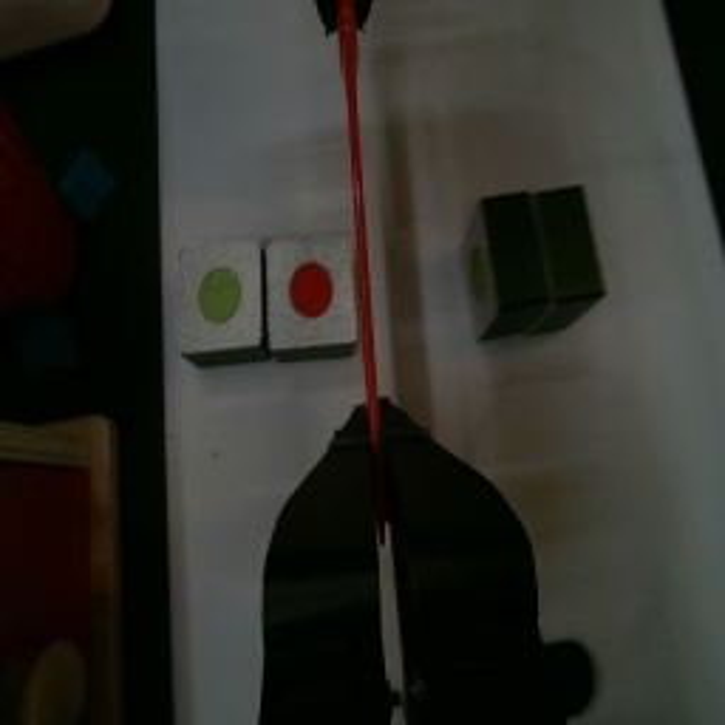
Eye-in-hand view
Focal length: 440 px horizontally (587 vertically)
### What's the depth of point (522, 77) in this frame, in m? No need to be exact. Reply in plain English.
From where the picture was taken, point (522, 77) is about 0.20m away.

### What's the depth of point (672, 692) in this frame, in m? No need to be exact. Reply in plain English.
From where the picture was taken, point (672, 692) is about 0.16m away.

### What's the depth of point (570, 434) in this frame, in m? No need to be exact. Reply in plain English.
From where the picture was taken, point (570, 434) is about 0.17m away.

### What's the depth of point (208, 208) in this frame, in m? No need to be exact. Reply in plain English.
From where the picture was taken, point (208, 208) is about 0.18m away.

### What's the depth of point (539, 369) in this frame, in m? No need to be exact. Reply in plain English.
From where the picture was taken, point (539, 369) is about 0.18m away.

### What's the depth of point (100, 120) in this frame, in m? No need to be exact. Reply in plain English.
From where the picture was taken, point (100, 120) is about 0.20m away.

